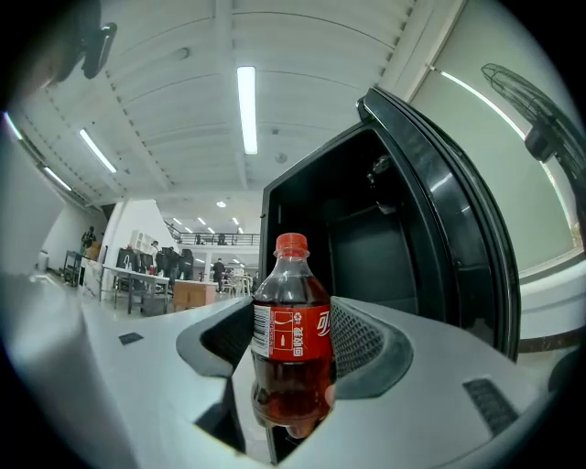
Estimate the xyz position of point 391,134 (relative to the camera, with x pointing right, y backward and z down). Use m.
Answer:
(0.141, -0.149, -0.142)

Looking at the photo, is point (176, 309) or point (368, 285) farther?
point (176, 309)

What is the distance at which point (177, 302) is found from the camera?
163.8 cm

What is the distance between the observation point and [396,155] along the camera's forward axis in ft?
0.55

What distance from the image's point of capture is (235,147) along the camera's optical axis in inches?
78.71

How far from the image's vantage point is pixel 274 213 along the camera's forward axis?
39.7 centimetres

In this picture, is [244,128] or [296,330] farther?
[244,128]

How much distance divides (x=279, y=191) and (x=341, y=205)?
0.22 metres

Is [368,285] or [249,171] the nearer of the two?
[368,285]

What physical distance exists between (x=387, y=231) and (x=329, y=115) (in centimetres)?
218.9

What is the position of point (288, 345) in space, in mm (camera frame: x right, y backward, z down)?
(-4, -84, 84)

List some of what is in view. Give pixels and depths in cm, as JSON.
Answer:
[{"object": "soda bottle", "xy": [291, 340], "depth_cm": 8.6}]

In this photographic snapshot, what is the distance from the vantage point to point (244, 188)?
9.926ft

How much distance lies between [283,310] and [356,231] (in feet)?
1.59

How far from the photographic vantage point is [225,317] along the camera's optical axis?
7.1 centimetres

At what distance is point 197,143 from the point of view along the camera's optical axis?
6.072 ft

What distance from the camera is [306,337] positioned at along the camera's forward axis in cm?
8.7

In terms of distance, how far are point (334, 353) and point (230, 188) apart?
134.78 inches
